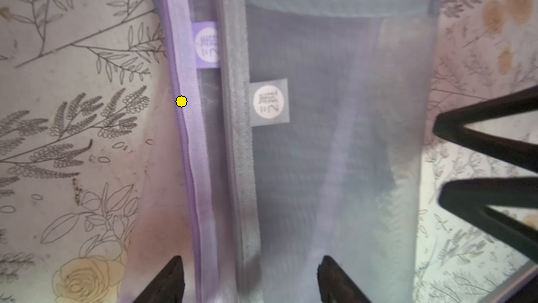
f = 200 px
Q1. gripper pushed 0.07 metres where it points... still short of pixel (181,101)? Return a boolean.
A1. false

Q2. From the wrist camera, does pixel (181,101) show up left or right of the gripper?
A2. left

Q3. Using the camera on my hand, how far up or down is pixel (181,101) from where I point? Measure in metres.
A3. up 0.062 metres

